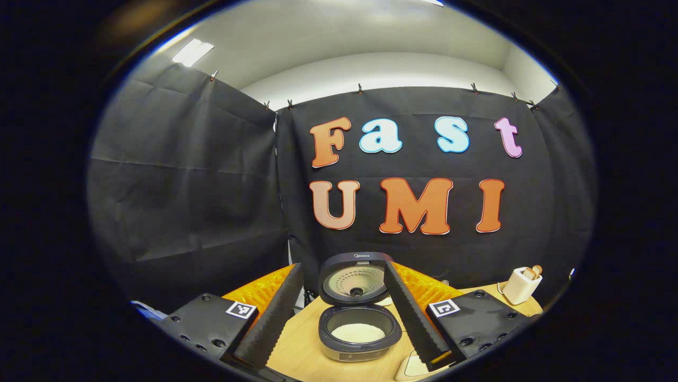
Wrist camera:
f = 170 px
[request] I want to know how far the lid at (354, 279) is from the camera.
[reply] About 426 millimeters.
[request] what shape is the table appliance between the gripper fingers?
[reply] round
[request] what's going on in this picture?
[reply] a fisheye view shows a two-fingered gripper over a wooden table with an open dark round appliance on it, in front of black curtains with colourful letters on them.
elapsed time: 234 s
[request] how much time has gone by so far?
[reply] 234 seconds
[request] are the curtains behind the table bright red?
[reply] no, they're black
